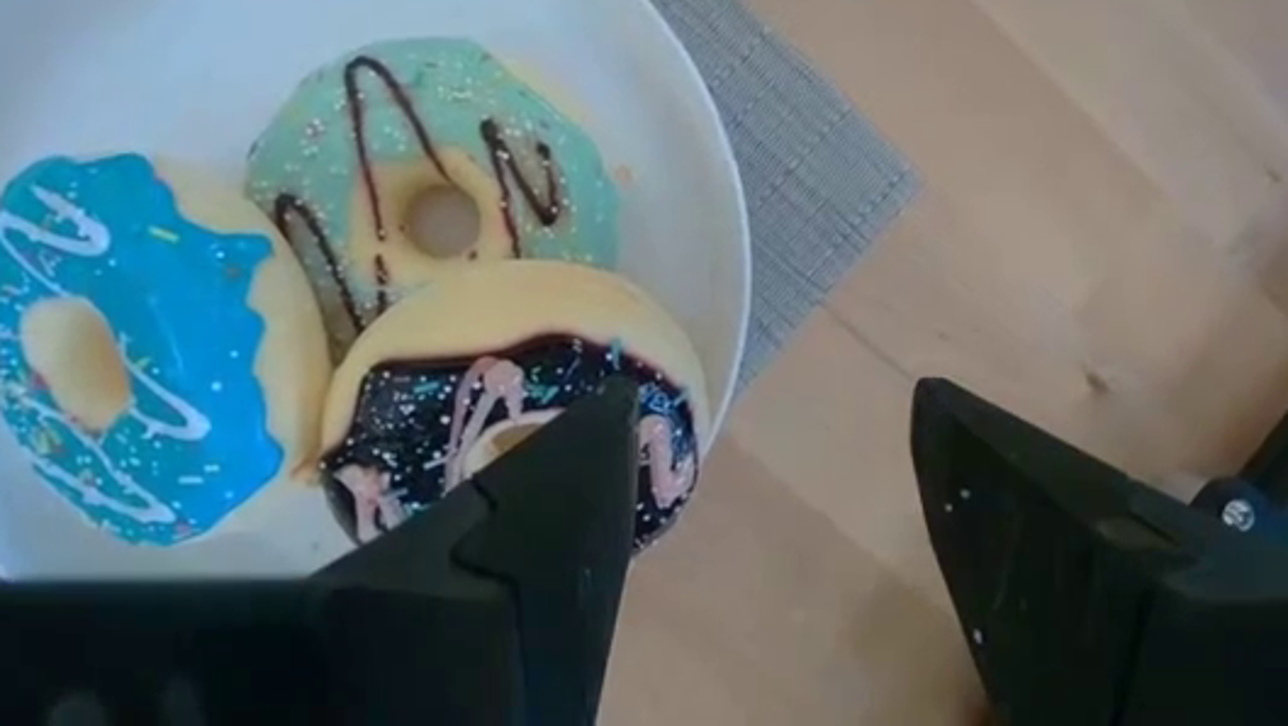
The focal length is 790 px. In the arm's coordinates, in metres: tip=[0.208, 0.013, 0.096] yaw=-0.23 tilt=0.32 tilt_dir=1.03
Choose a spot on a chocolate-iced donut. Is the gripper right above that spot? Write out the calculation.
Chocolate-iced donut: pixel (466, 369)
Spot straight below the gripper: (720, 341)
Offset right in the image ≈ -0.054 m
Offset up in the image ≈ 0.001 m
Image right, in the arm's axes = (cos(yaw), sin(yaw)) = (cos(-0.23), sin(-0.23)) = (0.974, -0.228)
Image up, in the arm's axes = (-sin(yaw), cos(yaw)) = (0.228, 0.974)
Move = offset right × image right + offset up × image up = -0.054 × (0.974, -0.228) + 0.001 × (0.228, 0.974) = (-0.052, 0.013) m
New position = tip + move = (0.208, 0.013) + (-0.052, 0.013) = (0.156, 0.026) m
Distance to move = √((-0.052)² + 0.013²) = 0.054 m
Lined up (within 0.02 m)? 0.054 ≥ 0.02, so no
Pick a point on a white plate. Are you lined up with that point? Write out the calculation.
White plate: pixel (147, 10)
Spot straight below the gripper: (720, 341)
Offset right in the image ≈ -0.139 m
Offset up in the image ≈ 0.080 m
Image right, in the arm's axes = (cos(yaw), sin(yaw)) = (cos(-0.23), sin(-0.23)) = (0.974, -0.228)
Image up, in the arm's axes = (-sin(yaw), cos(yaw)) = (0.228, 0.974)
Move = offset right × image right + offset up × image up = -0.139 × (0.974, -0.228) + 0.080 × (0.228, 0.974) = (-0.117, 0.110) m
New position = tip + move = (0.208, 0.013) + (-0.117, 0.110) = (0.091, 0.123) m
Distance to move = √((-0.117)² + 0.110²) = 0.161 m
Lined up (within 0.02 m)? 0.161 ≥ 0.02, so no
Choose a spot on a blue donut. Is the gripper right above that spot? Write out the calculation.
Blue donut: pixel (88, 237)
Spot straight below the gripper: (720, 341)
Offset right in the image ≈ -0.122 m
Offset up in the image ≈ 0.025 m
Image right, in the arm's axes = (cos(yaw), sin(yaw)) = (cos(-0.23), sin(-0.23)) = (0.974, -0.228)
Image up, in the arm's axes = (-sin(yaw), cos(yaw)) = (0.228, 0.974)
Move = offset right × image right + offset up × image up = -0.122 × (0.974, -0.228) + 0.025 × (0.228, 0.974) = (-0.113, 0.052) m
New position = tip + move = (0.208, 0.013) + (-0.113, 0.052) = (0.095, 0.065) m
Distance to move = √((-0.113)² + 0.052²) = 0.124 m
Lined up (within 0.02 m)? 0.124 ≥ 0.02, so no
